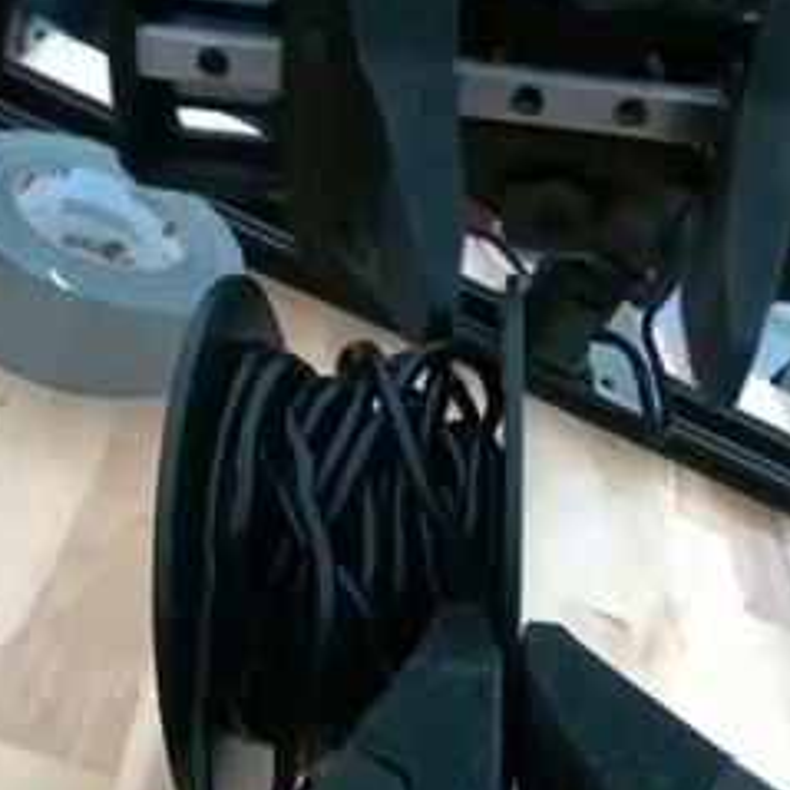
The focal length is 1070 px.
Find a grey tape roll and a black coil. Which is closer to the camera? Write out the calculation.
Grey tape roll: pixel (74, 256), depth ≈ 44.7 cm
Black coil: pixel (358, 454), depth ≈ 12.5 cm
Depths: 12.5 < 44.7
Answer: black coil
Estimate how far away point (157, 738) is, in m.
0.357
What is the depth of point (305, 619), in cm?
12.0
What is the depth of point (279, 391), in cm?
12.8
